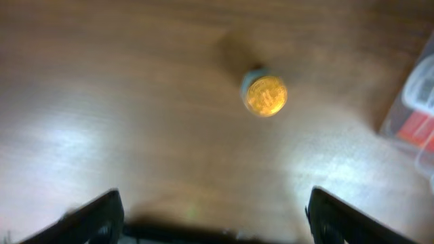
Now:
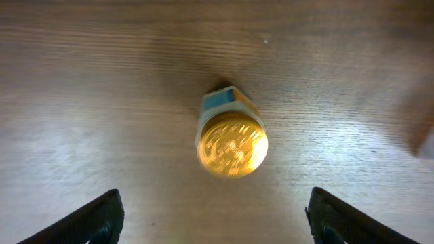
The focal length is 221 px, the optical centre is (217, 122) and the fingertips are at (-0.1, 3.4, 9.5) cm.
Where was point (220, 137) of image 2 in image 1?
[259, 86]
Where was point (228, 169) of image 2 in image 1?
[259, 109]
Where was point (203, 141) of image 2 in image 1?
[248, 89]
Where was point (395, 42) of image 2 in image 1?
[365, 55]
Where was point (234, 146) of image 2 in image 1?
[267, 94]
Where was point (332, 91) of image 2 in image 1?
[325, 82]
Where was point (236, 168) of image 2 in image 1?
[264, 110]
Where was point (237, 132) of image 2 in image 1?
[270, 85]
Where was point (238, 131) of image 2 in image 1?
[270, 85]
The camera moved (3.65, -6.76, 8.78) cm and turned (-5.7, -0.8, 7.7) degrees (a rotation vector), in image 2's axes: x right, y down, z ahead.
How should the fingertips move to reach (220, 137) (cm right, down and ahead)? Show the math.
Same point in image 1: (259, 86)
Lens distortion: small
With the camera's turn undone = (259, 86) rotated by (5.7, 0.8, -7.7) degrees = (256, 57)
Shift in y = 57 - 137 = -80 px
Pixels from centre = 57 - 122 = -65 px
Depth = (focal length * move down - pixels from centre * move ahead) / shift = (221 * (-6.76) - (-65) * 8.78) / (-80) = (-1493.96 - (-570.7)) / (-80) = -923.26 / (-80) = 11.5 cm
Right of the camera = (x - centre x) * depth / focal length = (220 - 217) * 11.5 / 221 = 0.2 cm
Down from the camera = (y - centre y) * depth / focal length = (137 - 122) * 11.5 / 221 = 0.8 cm
From the fingertips = (right, down, depth) - fingertips = (0.2, 0.8, 11.5) - (-0.1, 3.4, 9.5) = (0.3, -2.6, 2.0) cm
Between the fingers? no
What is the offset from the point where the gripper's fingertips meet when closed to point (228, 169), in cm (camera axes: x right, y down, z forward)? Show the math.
Same point in image 1: (259, 109)
Lens distortion: small
With the camera's turn undone = (259, 109) rotated by (5.7, 0.8, -7.7) degrees = (259, 81)
Shift in y = 81 - 169 = -88 px
Pixels from centre = 81 - 122 = -41 px
Depth = (focal length * move down - pixels from centre * move ahead) / shift = (221 * (-6.76) - (-41) * 8.78) / (-88) = (-1493.96 - (-359.98)) / (-88) = -1133.98 / (-88) = 12.9 cm
Right of the camera = (x - centre x) * depth / focal length = (228 - 217) * 12.9 / 221 = 0.6 cm
Down from the camera = (y - centre y) * depth / focal length = (169 - 122) * 12.9 / 221 = 2.7 cm
From the fingertips = (right, down, depth) - fingertips = (0.6, 2.7, 12.9) - (-0.1, 3.4, 9.5) = (0.7, -0.7, 3.4) cm
Between the fingers? no
